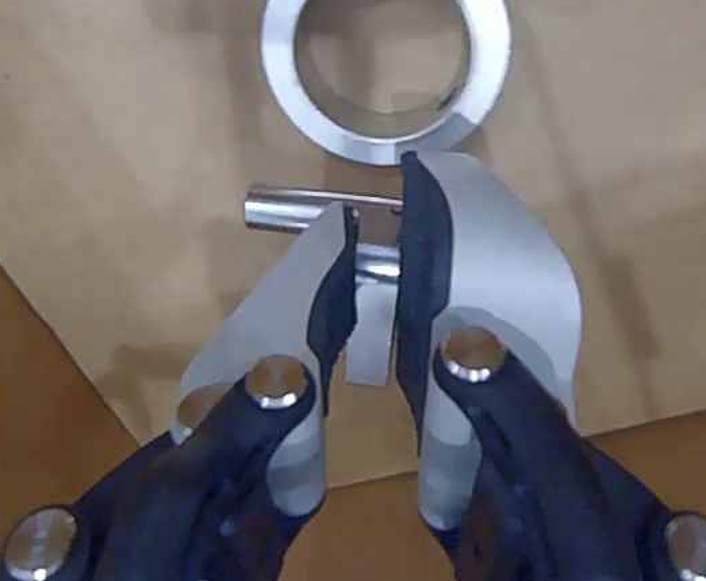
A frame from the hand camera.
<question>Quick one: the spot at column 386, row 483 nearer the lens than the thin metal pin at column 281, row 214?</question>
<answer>No</answer>
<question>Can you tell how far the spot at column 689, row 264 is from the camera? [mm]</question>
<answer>156 millimetres or so.</answer>
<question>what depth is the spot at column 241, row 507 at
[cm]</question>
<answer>I'd estimate 8.1 centimetres.</answer>
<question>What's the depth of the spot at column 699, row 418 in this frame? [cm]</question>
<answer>About 18.4 centimetres from the camera.</answer>
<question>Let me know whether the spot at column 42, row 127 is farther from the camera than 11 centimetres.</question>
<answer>Yes</answer>
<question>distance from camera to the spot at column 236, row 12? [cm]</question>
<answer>Somewhere near 13.5 centimetres.</answer>
